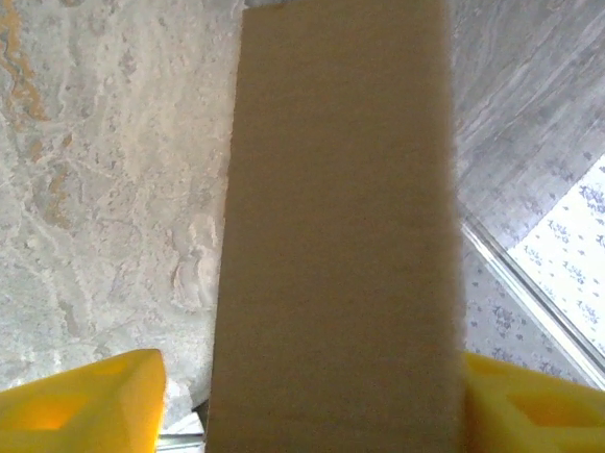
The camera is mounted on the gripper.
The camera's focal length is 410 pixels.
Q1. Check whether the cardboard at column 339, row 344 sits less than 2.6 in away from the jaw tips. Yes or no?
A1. Yes

